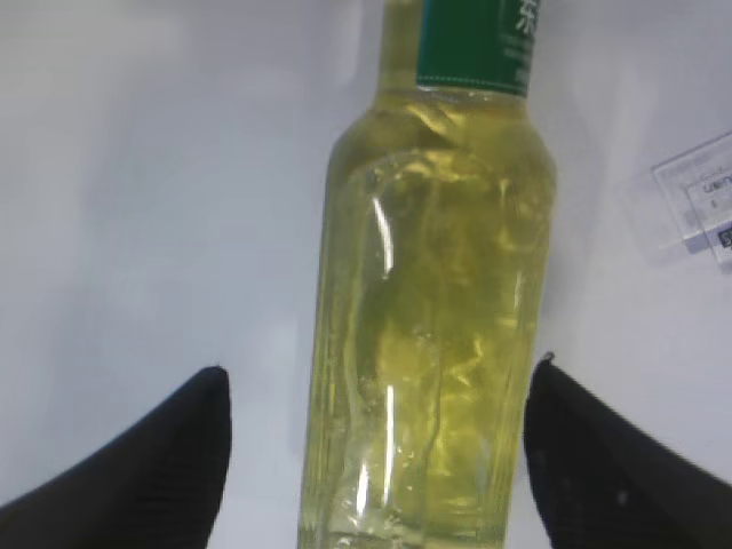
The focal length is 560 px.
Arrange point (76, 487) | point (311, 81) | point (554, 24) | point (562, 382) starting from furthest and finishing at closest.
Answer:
point (311, 81)
point (554, 24)
point (562, 382)
point (76, 487)

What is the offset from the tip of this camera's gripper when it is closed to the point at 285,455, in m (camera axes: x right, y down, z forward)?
(-0.034, 0.047, 0.103)

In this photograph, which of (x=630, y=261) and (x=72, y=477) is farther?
(x=630, y=261)

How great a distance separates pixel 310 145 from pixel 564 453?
0.137 m

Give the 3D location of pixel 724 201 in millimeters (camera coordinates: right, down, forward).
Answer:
(109, -16, 173)

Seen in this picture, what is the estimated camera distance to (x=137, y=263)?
22.4 cm

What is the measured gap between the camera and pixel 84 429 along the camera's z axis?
244 mm

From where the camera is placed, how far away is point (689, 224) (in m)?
0.177

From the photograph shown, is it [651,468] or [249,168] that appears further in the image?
[249,168]

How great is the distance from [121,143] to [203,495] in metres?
0.156

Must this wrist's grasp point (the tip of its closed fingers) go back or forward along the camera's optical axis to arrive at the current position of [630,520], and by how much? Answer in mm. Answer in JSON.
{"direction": "back", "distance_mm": 45}

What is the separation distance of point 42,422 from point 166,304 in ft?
0.279

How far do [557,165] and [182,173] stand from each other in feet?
0.441

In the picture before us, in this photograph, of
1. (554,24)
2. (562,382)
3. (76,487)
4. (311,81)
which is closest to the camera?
(76,487)

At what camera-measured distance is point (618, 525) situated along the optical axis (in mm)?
79

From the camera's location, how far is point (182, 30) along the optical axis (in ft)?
0.665

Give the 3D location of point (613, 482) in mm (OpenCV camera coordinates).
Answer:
(35, 32, 80)

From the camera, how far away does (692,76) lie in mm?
170

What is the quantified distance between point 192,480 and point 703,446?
16.9cm

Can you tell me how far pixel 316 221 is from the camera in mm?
204

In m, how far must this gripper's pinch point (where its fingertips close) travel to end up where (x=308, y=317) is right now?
0.095

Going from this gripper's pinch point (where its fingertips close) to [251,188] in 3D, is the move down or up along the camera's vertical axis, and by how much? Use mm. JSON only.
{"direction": "up", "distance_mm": 57}

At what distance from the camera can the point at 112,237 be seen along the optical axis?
224mm

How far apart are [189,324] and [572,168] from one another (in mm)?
153

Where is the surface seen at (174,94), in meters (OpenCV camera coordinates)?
(-0.070, -0.059, 0.208)

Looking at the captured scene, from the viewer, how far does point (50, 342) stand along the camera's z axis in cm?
24.0

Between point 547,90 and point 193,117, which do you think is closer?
point 547,90
